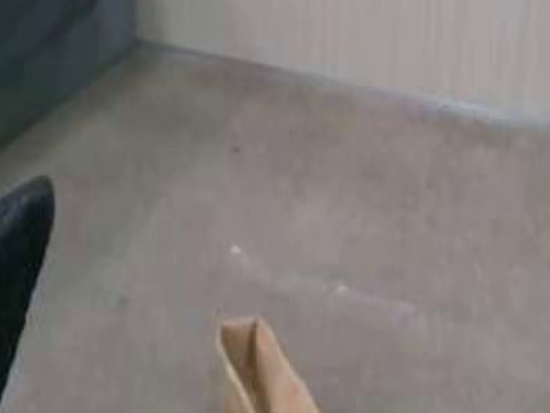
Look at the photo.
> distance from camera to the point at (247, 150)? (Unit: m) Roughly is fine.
around 1.02 metres
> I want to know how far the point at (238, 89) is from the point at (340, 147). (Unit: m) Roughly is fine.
around 0.23 metres
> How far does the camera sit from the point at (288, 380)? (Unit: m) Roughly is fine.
around 0.56 metres
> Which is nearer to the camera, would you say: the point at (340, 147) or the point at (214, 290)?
the point at (214, 290)
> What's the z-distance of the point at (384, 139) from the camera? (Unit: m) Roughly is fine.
around 1.04 metres
